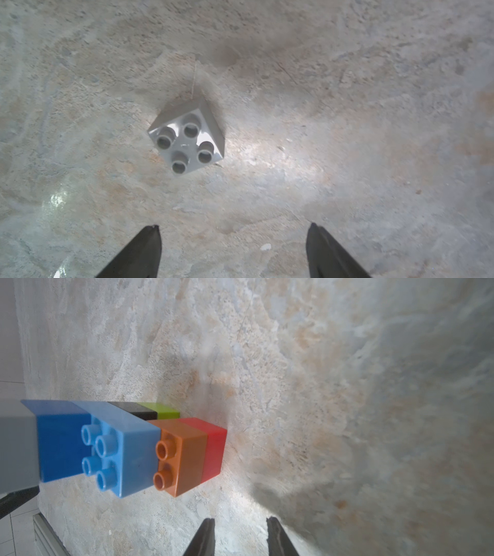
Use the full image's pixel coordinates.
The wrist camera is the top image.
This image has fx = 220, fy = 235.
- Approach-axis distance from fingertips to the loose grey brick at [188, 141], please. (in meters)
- 0.034 meters.
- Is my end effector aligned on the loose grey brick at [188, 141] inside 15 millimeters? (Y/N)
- N.
